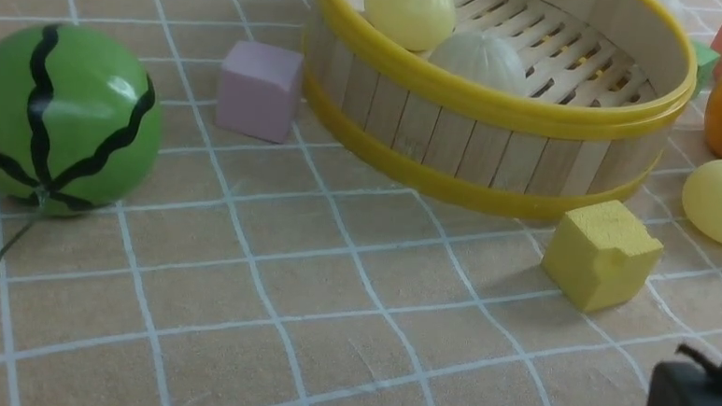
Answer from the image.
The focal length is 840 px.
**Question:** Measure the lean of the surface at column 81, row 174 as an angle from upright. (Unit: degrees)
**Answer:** 3

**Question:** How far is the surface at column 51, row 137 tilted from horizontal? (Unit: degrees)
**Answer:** 63

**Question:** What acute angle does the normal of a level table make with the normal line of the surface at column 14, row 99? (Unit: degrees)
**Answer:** 48

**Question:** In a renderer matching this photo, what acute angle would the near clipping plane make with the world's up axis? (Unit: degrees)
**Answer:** 39

